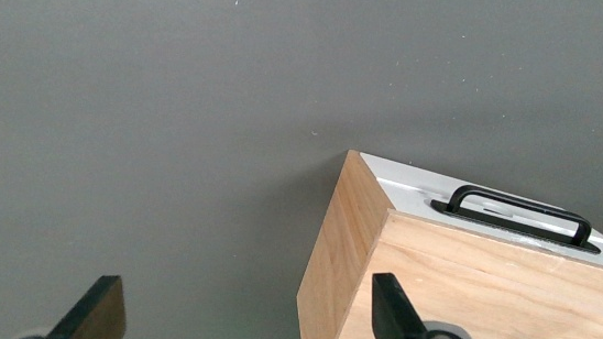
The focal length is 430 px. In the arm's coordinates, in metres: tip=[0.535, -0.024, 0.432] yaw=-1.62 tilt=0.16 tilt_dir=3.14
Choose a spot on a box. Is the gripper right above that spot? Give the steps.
Box: at (449, 313)
Where the gripper would land: (265, 109)
Offset right in the image ≈ 0.185 m
Offset up in the image ≈ -0.179 m
Image right, in the arm's axes = (cos(yaw), sin(yaw)) = (cos(-1.62), sin(-1.62)) = (-0.049, -0.999)
Image up, in the arm's axes = (-sin(yaw), cos(yaw)) = (0.999, -0.049)
Move = offset right · image right + offset up · image up = 0.185 · (-0.049, -0.999) + (-0.179) · (0.999, -0.049) = (-0.188, -0.176) m
New position = tip + move = (0.535, -0.024) + (-0.188, -0.176) = (0.347, -0.200) m
Distance to move = √((-0.188)² + (-0.176)²) = 0.258 m
Lined up (within 0.02 m)? 0.258 ≥ 0.02, so no
